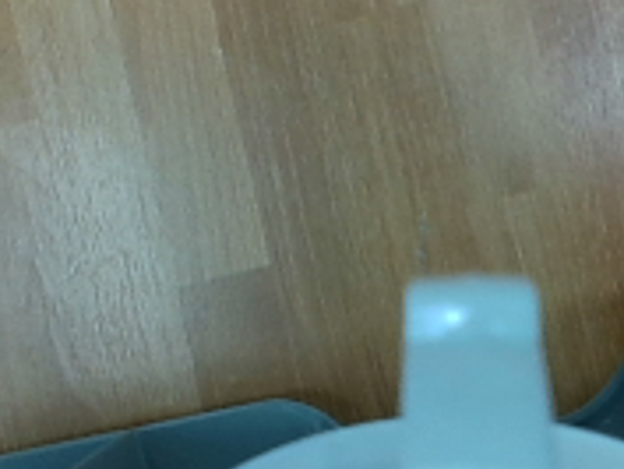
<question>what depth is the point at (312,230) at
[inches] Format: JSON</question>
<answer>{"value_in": 11.3}</answer>
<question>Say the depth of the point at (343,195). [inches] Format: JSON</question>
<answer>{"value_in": 11.2}</answer>
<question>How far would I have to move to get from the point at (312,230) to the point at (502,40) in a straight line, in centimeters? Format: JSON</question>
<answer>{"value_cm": 7.0}</answer>
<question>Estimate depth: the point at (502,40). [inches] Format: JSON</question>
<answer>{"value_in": 10.8}</answer>
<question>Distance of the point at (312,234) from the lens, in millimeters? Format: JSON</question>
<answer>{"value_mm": 286}</answer>
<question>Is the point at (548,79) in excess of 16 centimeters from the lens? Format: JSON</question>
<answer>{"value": true}</answer>
